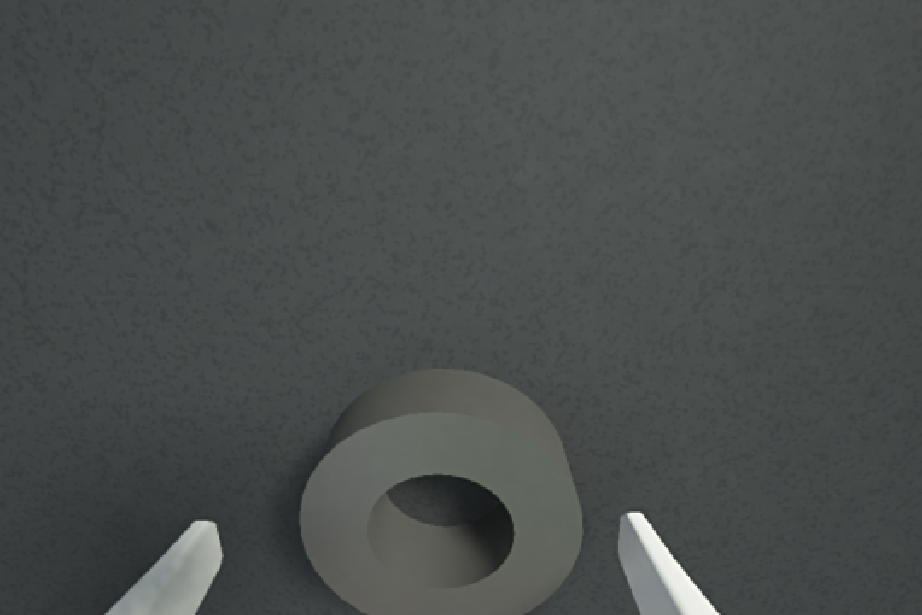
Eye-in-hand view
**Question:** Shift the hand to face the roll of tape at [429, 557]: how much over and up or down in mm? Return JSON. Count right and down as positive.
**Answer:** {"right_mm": 2, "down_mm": 10}

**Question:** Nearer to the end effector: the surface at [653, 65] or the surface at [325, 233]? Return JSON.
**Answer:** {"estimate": "surface at [325, 233]"}

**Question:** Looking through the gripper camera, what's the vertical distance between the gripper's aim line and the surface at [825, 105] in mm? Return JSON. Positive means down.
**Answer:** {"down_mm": -91}

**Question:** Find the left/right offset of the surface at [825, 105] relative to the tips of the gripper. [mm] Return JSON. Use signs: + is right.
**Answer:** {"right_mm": 76}

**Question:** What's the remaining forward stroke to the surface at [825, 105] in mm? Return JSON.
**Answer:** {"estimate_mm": 8}

